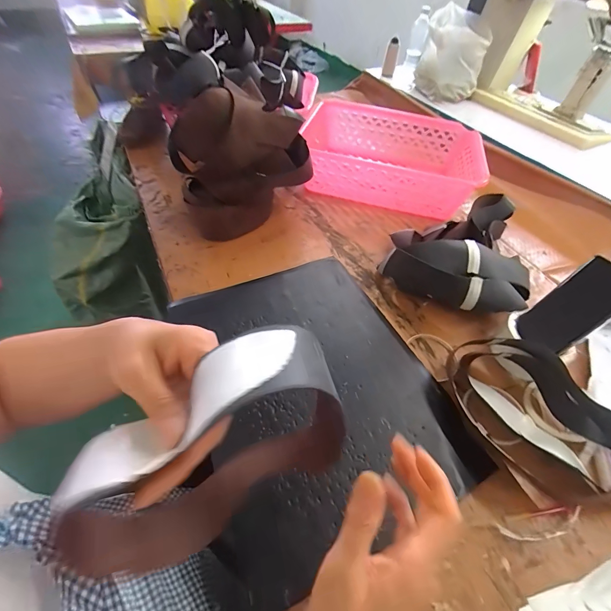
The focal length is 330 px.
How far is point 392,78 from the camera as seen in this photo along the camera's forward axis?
1226mm

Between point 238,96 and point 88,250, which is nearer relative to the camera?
point 238,96

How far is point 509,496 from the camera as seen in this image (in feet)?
1.320

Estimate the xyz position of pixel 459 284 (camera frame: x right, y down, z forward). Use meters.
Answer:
(0.238, -0.033, 0.513)

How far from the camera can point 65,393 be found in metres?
0.323

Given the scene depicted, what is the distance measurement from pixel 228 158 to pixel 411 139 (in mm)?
562

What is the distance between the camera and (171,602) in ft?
1.140

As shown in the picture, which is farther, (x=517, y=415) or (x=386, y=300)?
(x=386, y=300)

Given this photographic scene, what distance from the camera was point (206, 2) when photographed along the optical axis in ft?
2.689

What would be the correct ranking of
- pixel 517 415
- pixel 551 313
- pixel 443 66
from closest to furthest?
pixel 517 415, pixel 551 313, pixel 443 66

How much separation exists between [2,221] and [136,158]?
1.172 m

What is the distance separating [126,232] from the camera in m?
0.844

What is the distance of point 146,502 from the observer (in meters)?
0.176

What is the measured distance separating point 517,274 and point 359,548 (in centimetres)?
52.1

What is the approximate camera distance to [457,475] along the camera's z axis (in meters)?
0.393

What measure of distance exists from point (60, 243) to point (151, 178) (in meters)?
0.337

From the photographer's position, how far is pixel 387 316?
0.569 meters

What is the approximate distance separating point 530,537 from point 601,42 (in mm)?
1232

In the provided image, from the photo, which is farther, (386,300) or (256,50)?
(256,50)

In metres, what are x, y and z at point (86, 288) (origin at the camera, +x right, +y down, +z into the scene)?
(-0.603, -0.048, 0.915)

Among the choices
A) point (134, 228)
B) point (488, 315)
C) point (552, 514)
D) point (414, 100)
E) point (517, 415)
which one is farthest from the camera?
point (414, 100)

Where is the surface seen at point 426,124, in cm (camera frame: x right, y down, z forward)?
(31.7, -47.3, 86.1)

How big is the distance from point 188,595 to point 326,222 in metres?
0.635
